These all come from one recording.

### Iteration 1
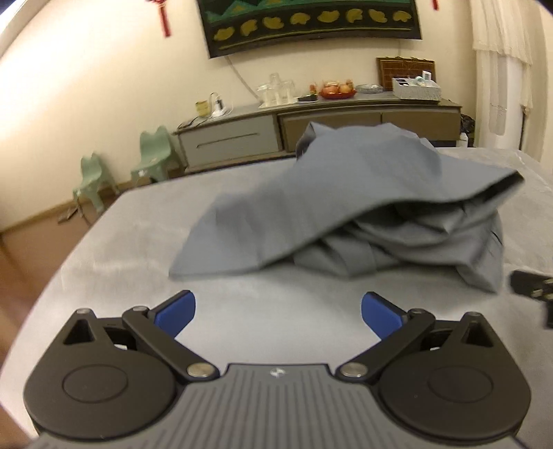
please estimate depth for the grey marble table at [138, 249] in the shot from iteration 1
441 mm

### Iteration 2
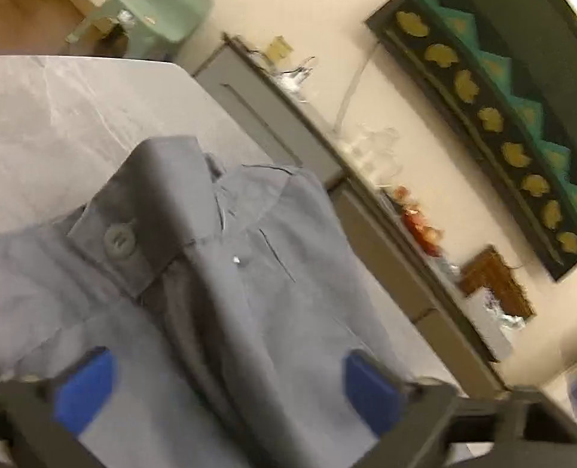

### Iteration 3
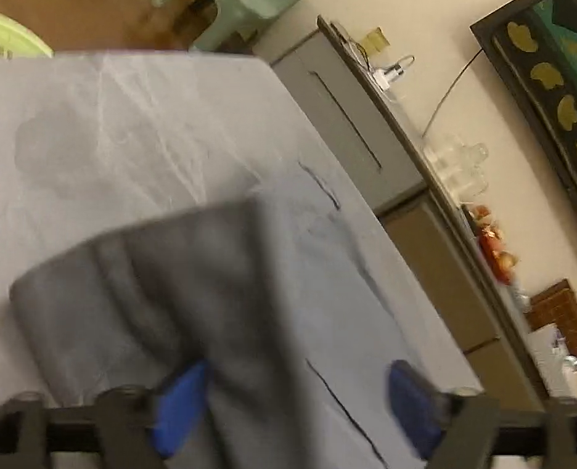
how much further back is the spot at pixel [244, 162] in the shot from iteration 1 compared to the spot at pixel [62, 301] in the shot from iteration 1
1252 mm

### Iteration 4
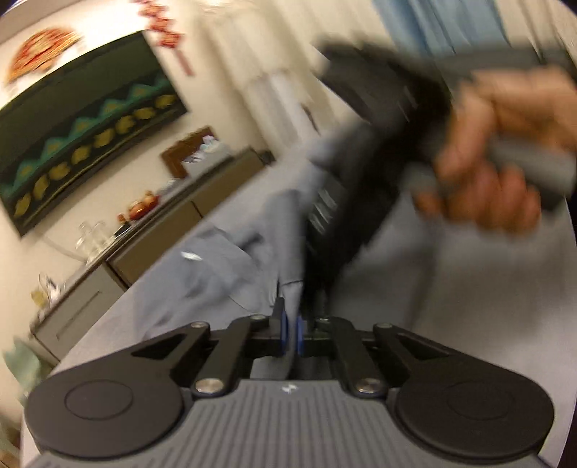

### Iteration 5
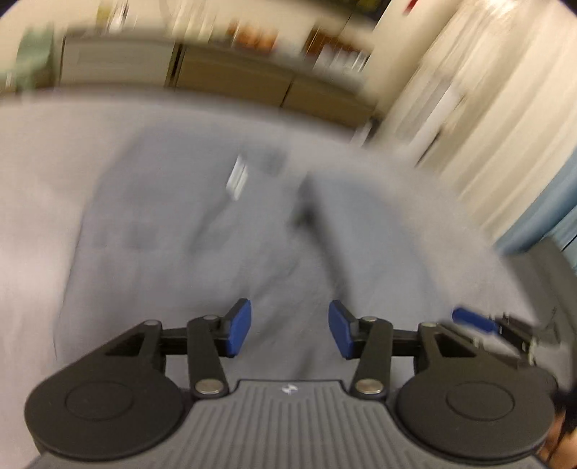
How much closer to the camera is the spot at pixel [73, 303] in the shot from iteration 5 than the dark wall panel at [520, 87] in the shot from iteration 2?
1504 mm
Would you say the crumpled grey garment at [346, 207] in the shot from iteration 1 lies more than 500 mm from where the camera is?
No
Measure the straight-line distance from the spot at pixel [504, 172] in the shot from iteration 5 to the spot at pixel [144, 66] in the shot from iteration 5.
2247 mm
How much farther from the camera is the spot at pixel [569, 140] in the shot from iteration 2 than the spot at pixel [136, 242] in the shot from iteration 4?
370 mm
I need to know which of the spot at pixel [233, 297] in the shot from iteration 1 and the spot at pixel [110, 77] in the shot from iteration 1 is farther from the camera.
The spot at pixel [110, 77] in the shot from iteration 1
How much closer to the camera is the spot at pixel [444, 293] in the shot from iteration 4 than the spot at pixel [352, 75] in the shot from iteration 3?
1217 mm
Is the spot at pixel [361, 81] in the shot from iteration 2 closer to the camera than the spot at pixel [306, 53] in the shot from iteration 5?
No
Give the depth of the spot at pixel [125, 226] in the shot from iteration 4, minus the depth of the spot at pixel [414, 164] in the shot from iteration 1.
1115 mm
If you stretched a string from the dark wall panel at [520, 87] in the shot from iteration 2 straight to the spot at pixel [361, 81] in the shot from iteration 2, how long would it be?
692 mm
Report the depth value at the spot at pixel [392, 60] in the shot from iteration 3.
1682 mm
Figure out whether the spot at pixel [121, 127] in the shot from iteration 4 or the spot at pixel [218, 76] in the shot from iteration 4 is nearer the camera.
The spot at pixel [121, 127] in the shot from iteration 4
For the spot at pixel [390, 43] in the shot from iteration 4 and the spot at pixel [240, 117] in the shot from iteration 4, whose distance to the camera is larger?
The spot at pixel [240, 117] in the shot from iteration 4
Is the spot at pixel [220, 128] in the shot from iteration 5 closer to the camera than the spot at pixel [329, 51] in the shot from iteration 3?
Yes
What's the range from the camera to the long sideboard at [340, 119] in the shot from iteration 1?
1385 mm
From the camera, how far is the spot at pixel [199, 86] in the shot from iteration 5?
1134 mm
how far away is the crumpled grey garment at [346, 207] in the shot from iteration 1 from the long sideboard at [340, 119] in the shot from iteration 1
1348 mm
